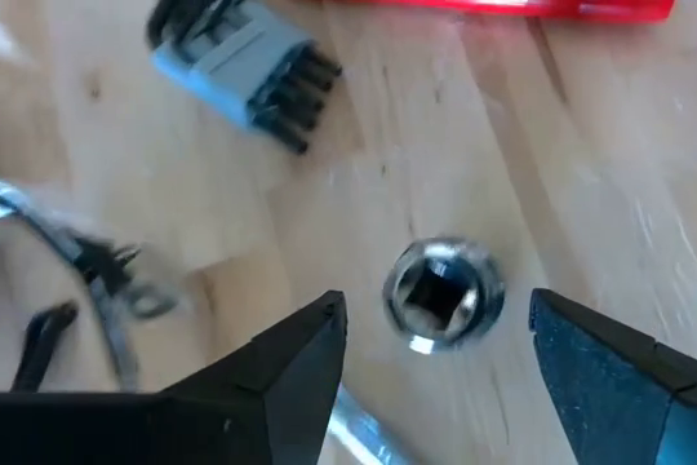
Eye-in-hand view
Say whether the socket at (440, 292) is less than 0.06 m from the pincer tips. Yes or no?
yes

